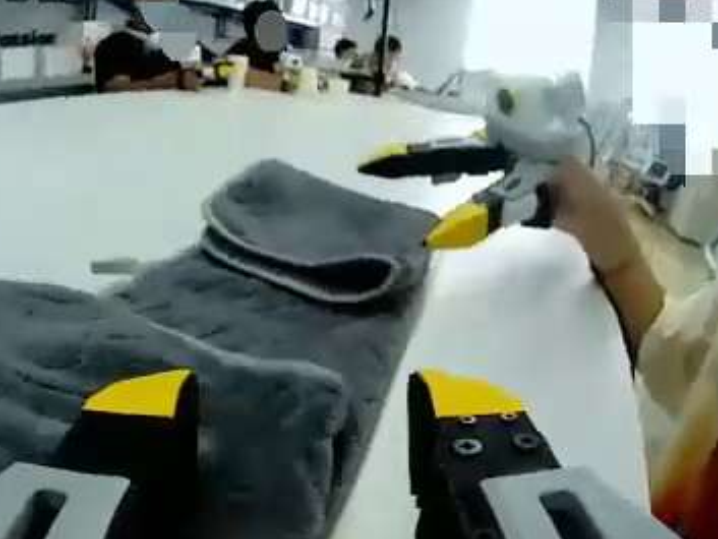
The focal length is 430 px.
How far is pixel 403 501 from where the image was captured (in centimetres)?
16.5

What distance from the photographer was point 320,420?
0.150 meters

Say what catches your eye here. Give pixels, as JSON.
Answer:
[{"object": "grey towel", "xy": [131, 350]}]

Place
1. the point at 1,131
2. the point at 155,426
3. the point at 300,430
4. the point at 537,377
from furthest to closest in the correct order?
the point at 1,131 > the point at 537,377 > the point at 300,430 > the point at 155,426

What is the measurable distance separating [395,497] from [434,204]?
0.416 metres

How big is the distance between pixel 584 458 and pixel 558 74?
275mm

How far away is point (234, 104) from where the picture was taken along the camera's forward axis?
3.473 ft

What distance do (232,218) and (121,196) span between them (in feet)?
0.565

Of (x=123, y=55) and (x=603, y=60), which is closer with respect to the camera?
(x=123, y=55)

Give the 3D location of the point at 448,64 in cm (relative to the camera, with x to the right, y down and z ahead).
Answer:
(133.3, -280.5, 547.6)

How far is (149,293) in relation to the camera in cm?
23.2

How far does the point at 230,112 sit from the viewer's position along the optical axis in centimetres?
93.9

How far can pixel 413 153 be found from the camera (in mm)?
375

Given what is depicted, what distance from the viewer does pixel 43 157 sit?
0.439m

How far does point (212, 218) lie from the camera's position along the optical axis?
0.288 metres

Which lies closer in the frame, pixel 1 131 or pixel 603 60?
pixel 1 131

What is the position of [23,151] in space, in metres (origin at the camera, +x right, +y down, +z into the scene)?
(-0.457, -0.142, 0.442)

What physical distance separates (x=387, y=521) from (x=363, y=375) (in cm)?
8.1
